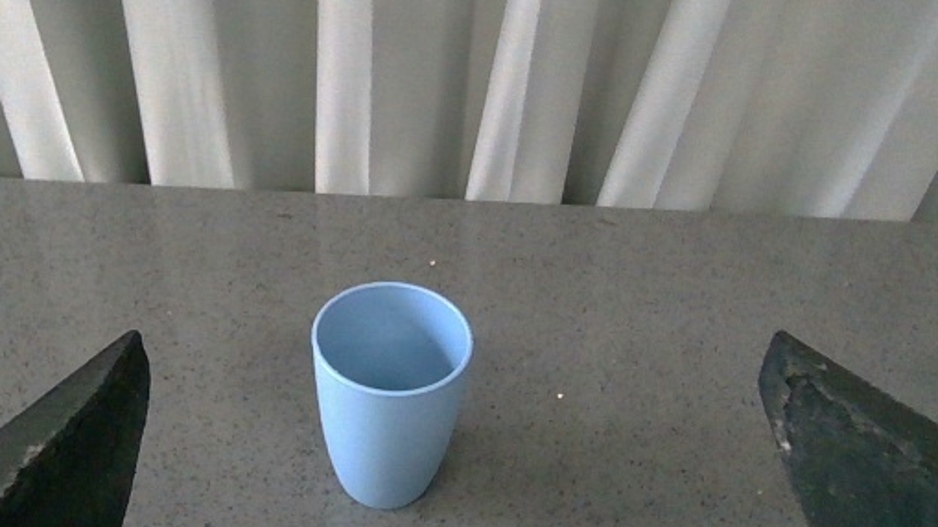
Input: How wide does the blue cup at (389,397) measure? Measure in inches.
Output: About 2.7 inches.
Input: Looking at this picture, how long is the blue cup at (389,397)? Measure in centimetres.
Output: 12.0 centimetres end to end.
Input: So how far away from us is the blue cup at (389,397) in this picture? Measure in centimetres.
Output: Maybe 32.8 centimetres.
